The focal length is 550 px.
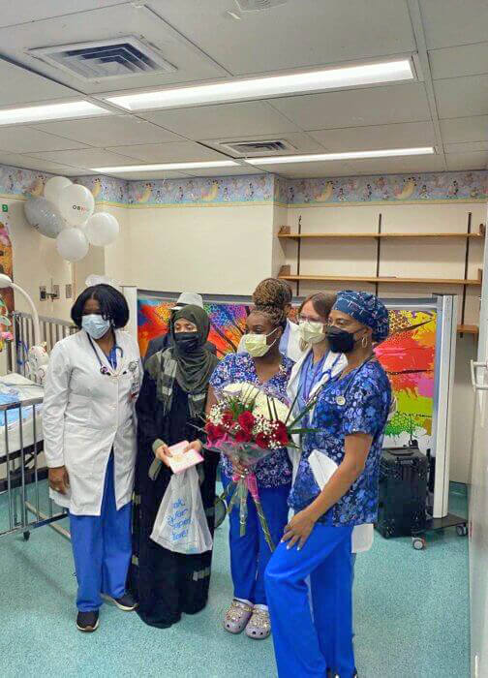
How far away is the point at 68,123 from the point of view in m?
3.00

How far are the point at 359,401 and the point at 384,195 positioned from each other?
11.4 ft

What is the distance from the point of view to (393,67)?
84.2 inches

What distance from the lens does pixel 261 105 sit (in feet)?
8.49

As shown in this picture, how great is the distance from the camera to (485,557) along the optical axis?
1.83 meters

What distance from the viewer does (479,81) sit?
7.36 feet

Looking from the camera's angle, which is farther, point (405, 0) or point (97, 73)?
point (97, 73)

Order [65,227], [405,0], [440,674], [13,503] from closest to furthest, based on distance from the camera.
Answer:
[405,0] → [440,674] → [13,503] → [65,227]

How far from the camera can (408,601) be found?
265 cm

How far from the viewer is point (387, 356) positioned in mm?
3336

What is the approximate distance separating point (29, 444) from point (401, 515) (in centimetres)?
212

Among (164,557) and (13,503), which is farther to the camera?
(13,503)

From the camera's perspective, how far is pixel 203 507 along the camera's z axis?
2391 mm

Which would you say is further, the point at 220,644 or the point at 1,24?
the point at 220,644

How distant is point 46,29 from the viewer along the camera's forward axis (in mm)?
1793

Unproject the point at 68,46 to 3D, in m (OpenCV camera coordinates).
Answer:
(-0.62, -1.03, 1.92)

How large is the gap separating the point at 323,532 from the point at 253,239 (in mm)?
3479

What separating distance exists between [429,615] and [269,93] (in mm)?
2496

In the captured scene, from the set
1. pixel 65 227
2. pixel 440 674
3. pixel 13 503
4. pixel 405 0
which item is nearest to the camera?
pixel 405 0

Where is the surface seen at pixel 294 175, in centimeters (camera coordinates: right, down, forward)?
(45, -145, 486)

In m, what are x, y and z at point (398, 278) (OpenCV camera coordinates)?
(1.33, -0.52, 4.69)

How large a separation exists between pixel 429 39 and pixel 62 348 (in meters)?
1.77

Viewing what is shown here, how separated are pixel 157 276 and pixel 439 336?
3009 mm
